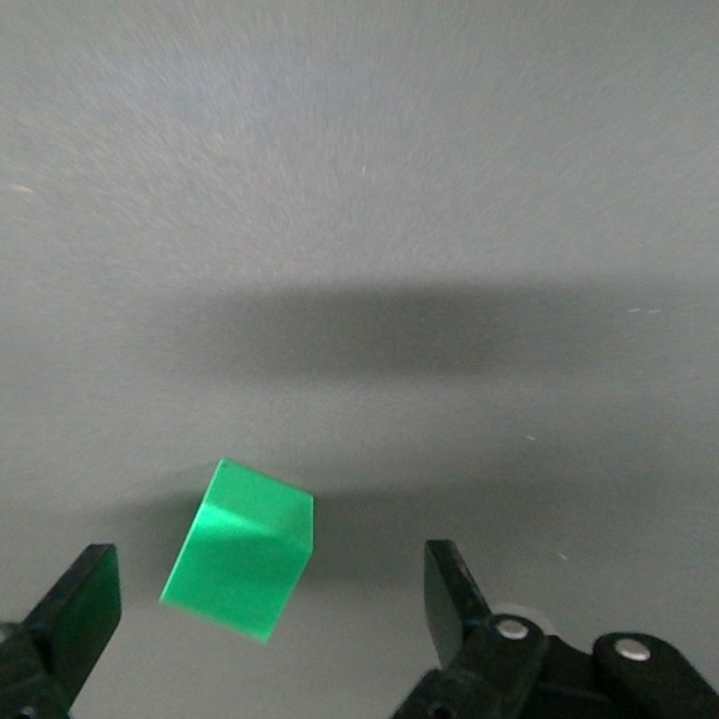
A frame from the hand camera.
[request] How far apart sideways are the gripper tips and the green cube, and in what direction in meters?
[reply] Left by 0.01 meters
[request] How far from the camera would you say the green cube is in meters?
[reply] 0.17 meters
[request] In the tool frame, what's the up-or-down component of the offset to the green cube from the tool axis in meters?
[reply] Up by 0.01 meters
